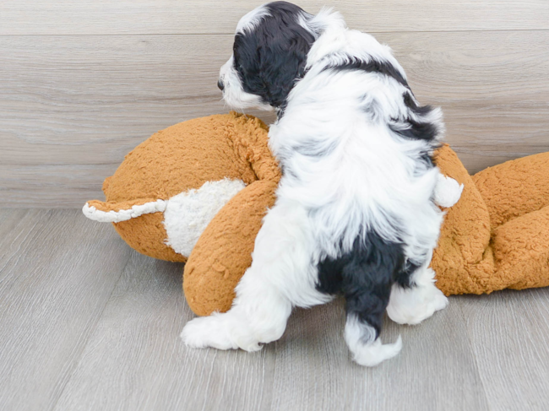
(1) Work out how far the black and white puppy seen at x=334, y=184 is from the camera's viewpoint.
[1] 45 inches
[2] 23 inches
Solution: 2
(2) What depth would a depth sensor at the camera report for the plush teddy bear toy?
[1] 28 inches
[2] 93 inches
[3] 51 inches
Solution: 1
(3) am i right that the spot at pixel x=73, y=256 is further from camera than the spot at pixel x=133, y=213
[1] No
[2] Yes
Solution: 2
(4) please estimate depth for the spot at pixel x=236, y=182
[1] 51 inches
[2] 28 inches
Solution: 2
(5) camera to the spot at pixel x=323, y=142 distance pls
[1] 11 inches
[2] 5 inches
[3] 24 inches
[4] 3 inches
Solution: 3
